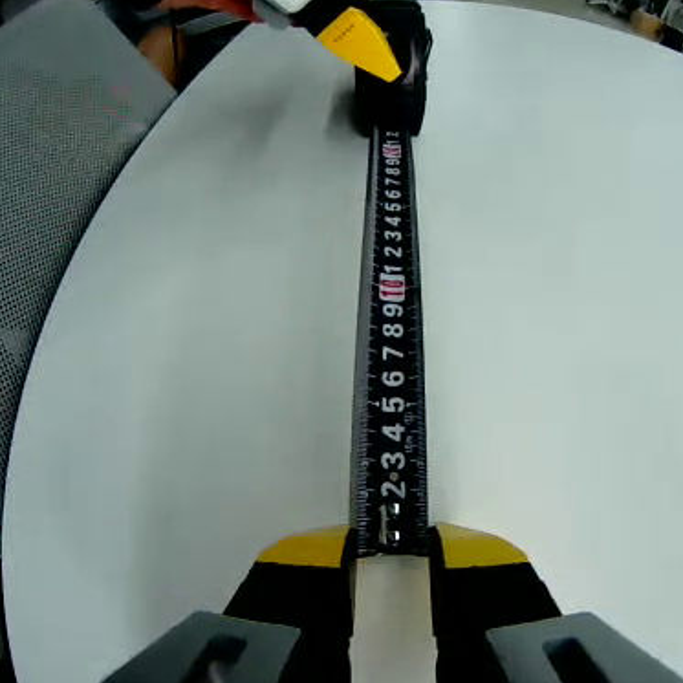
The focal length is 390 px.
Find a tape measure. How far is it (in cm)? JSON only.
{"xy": [389, 500], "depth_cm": 11.3}
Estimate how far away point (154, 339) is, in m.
0.167
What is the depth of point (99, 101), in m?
0.231
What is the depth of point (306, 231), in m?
0.190
